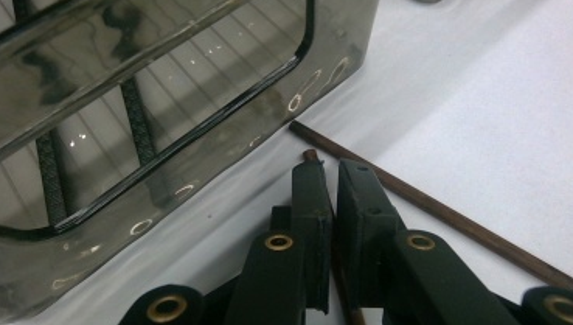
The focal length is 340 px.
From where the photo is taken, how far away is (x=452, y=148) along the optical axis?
0.120 metres

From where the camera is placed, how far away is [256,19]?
143 mm

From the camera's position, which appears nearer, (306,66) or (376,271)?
(376,271)

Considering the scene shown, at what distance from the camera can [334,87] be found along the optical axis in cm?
13.0

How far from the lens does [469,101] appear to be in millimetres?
126

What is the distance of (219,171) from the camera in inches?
4.60

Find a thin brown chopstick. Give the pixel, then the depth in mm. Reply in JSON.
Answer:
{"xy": [351, 319], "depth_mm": 102}

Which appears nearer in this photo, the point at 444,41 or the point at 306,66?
the point at 306,66

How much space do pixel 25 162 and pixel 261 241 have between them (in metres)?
0.106

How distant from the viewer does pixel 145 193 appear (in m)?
0.094

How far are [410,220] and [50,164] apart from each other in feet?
0.420

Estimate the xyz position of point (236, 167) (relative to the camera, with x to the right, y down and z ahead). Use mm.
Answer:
(-18, 2, 122)

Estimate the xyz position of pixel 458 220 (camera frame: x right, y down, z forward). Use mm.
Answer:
(58, 19, 110)

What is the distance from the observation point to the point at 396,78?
0.431 ft

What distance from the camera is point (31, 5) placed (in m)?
0.153

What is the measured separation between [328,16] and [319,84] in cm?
3.1

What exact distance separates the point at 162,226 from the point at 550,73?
0.514ft
